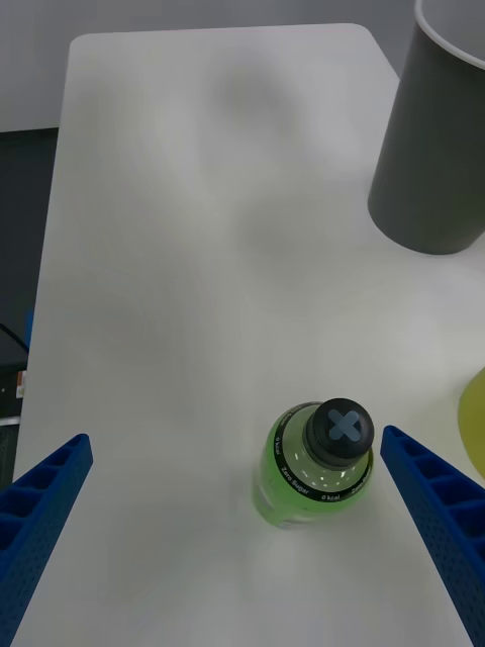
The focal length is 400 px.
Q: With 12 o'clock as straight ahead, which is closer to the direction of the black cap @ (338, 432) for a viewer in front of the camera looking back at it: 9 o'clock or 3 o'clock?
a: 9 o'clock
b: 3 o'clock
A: a
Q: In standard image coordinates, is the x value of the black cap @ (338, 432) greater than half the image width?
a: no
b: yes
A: b
